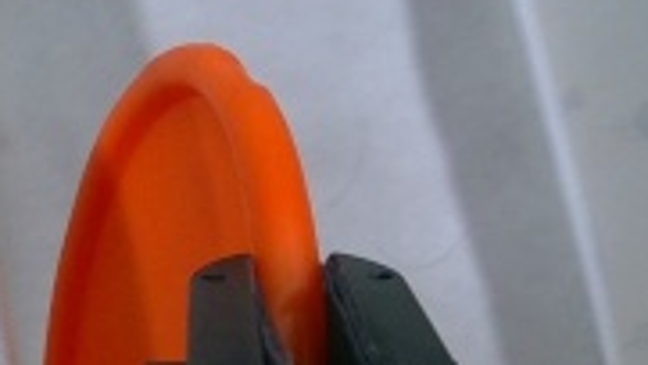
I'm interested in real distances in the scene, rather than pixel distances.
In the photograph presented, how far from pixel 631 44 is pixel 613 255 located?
0.093 m

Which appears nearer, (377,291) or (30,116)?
(377,291)

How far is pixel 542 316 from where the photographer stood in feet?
1.209

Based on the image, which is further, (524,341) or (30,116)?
(524,341)

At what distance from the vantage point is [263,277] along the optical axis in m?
0.110

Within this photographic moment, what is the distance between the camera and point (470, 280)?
0.358 metres

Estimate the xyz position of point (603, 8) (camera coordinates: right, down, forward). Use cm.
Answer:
(11.8, -7.3, 36.0)

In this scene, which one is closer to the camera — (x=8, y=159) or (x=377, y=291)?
(x=377, y=291)

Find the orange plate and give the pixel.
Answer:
(162,302)

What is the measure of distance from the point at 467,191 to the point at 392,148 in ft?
0.134

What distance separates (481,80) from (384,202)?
76 millimetres

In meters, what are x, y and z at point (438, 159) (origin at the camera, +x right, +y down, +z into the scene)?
(0.050, -0.010, 0.362)

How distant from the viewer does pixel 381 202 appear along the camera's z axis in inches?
13.74

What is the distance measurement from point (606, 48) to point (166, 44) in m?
0.190

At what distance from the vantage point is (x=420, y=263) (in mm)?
351

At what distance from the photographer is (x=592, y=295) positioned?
37.9 centimetres

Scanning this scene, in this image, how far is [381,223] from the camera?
13.68 inches

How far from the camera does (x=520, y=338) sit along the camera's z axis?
14.28 inches
